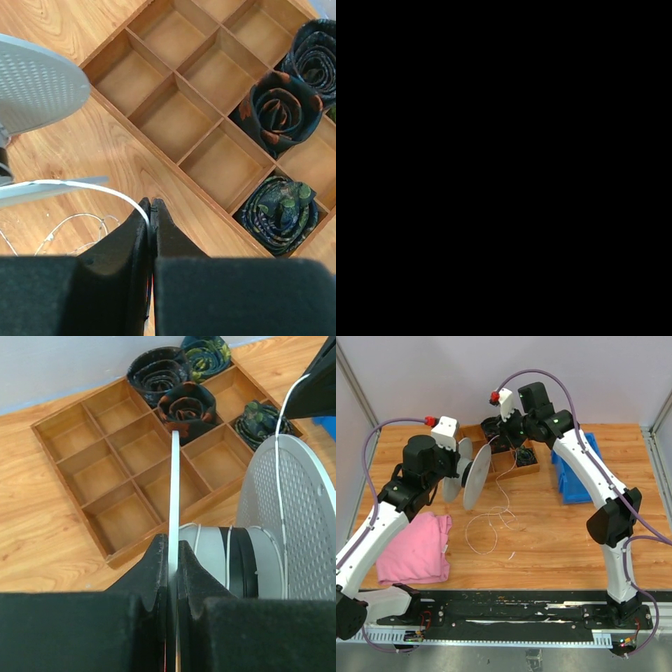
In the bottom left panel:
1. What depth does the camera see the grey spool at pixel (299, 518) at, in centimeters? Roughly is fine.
Approx. 14 cm
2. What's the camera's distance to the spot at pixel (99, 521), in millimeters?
Approx. 459 mm
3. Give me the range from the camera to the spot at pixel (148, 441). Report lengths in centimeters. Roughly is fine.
Approx. 51 cm
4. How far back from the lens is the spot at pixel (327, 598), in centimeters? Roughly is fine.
Approx. 12 cm
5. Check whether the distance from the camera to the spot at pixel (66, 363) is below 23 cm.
No
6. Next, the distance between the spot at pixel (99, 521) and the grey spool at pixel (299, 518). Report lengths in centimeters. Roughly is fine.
Approx. 36 cm
